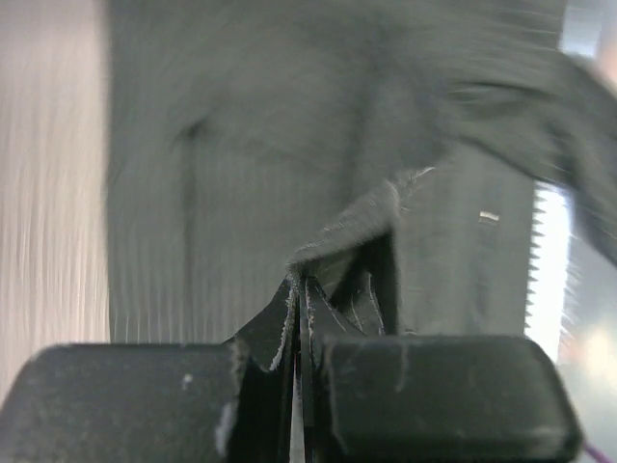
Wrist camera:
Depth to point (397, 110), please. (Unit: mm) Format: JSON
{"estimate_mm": 357}
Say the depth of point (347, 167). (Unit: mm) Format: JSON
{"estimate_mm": 367}
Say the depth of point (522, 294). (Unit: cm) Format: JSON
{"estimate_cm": 35.6}
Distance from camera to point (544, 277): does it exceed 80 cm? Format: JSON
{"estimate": false}
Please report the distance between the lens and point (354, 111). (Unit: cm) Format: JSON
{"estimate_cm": 36.3}
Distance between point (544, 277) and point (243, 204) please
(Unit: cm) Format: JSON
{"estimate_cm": 29.6}
